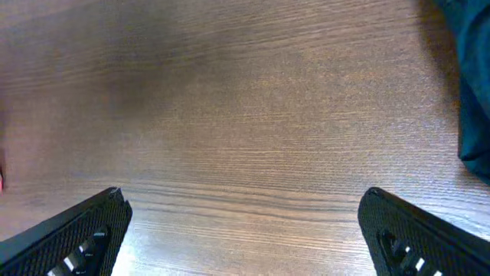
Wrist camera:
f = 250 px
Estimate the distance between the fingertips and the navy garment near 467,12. 8.7 inches
